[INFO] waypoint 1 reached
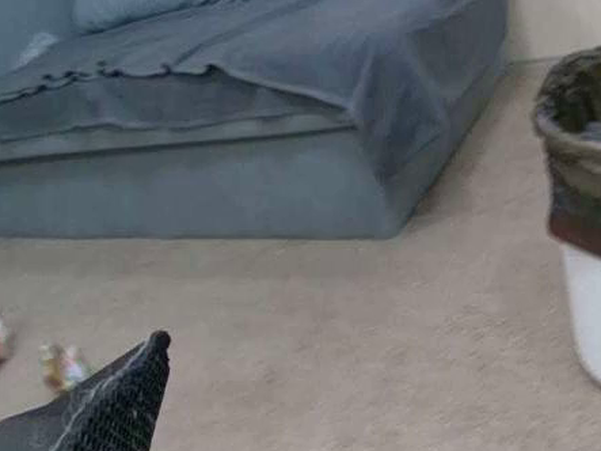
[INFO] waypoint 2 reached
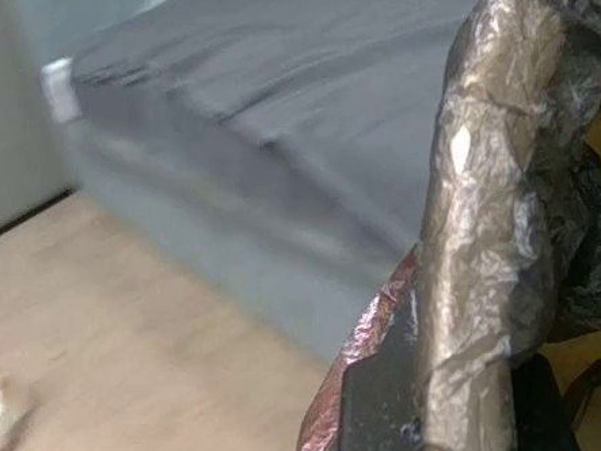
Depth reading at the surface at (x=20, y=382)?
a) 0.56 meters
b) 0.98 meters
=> b
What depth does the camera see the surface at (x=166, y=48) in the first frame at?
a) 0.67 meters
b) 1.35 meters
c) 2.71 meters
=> b
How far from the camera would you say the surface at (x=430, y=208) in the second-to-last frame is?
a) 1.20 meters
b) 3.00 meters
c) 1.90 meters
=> a
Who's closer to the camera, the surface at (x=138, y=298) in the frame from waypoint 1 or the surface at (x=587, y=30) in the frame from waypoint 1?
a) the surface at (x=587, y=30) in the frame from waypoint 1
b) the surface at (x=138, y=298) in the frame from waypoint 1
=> b
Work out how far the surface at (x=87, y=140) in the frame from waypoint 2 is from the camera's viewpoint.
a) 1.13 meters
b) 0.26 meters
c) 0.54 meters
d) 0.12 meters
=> a
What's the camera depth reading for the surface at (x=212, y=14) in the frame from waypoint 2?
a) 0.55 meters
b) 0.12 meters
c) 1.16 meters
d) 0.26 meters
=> c
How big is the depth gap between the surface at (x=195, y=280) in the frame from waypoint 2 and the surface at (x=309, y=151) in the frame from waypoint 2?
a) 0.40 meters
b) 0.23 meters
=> a
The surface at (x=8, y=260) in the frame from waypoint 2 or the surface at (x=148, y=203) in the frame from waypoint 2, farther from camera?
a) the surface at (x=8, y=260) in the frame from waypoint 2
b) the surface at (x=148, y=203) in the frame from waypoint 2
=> a
